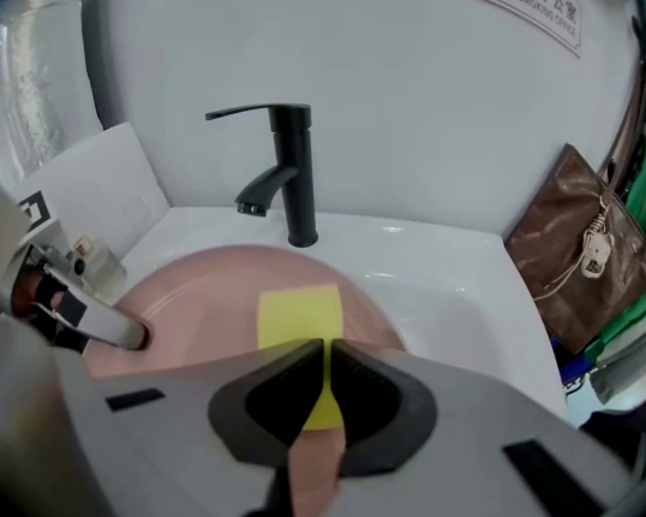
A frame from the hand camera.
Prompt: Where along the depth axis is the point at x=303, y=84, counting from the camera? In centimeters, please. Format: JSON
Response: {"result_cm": 19}

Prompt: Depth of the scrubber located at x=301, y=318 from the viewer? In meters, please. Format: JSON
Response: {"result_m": 0.13}

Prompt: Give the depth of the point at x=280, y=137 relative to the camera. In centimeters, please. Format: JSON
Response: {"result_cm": 16}

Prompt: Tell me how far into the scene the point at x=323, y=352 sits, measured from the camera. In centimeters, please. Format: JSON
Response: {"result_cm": 11}

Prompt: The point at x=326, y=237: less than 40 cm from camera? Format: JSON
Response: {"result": true}

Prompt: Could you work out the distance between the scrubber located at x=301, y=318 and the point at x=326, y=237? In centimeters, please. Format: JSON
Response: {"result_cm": 17}

